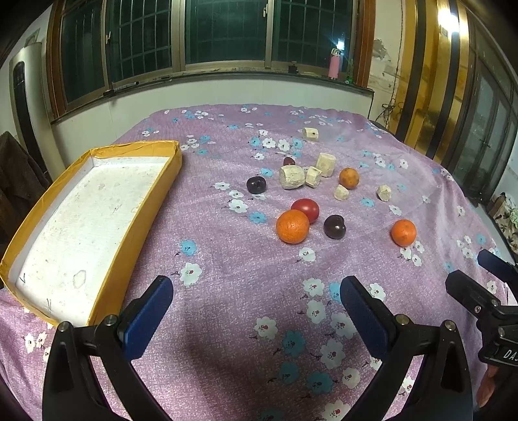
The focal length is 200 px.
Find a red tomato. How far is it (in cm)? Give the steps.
Location: (307, 209)
Endpoints: (296, 200), (318, 217)
Size in pixels = √((318 - 296)² + (217 - 200)²) = 28 px
Physical size ≈ 3.1 cm
Depth = focal length · physical size / size in pixels = 200 · 3.1 / 28 = 22.1 cm
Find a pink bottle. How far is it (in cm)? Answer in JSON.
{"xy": [333, 63], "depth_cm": 92.8}
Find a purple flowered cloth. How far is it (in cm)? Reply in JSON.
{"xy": [226, 259], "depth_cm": 18.6}
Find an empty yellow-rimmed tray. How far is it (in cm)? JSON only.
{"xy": [148, 207], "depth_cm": 19.4}
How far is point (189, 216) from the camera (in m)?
0.23
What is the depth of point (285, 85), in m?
1.06
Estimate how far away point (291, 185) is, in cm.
26.0
